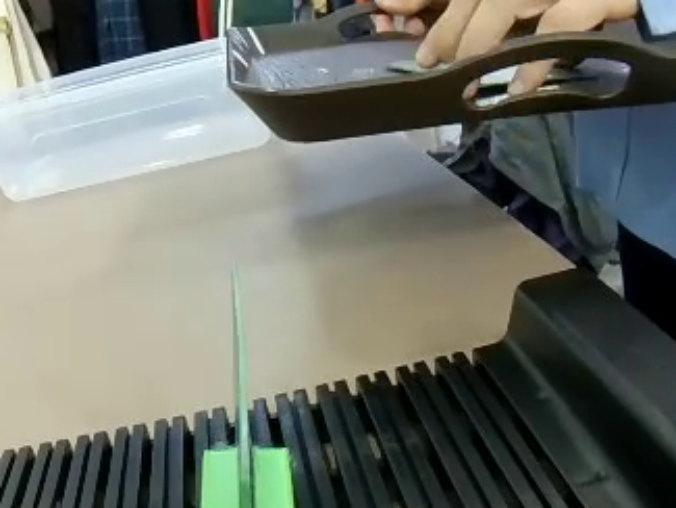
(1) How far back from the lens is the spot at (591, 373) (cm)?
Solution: Its depth is about 22.7 centimeters.
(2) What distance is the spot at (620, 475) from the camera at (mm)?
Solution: The spot at (620, 475) sits about 207 millimeters away.
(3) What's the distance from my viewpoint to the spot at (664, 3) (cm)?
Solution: It's about 33.7 centimeters away.
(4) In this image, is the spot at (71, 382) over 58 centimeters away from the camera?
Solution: No
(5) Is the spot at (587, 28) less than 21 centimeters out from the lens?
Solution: No
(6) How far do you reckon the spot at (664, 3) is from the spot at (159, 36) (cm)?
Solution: 169.2 centimeters
